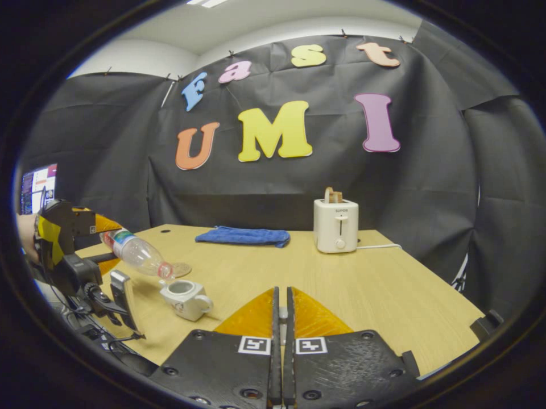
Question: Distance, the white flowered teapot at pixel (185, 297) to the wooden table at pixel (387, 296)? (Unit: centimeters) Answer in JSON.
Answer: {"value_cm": 33.2}

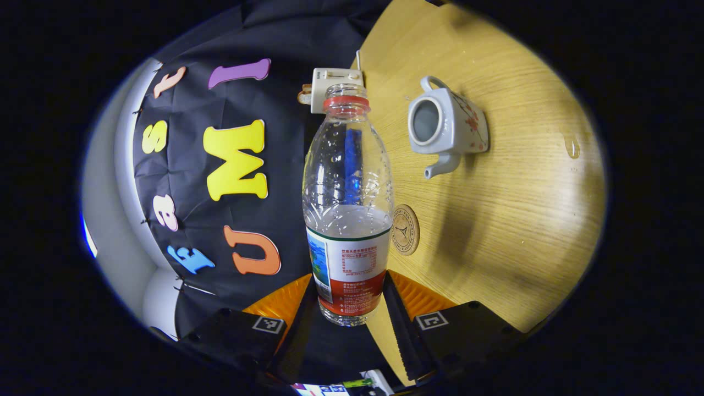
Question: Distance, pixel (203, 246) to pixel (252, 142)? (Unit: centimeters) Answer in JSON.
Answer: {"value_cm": 64.5}

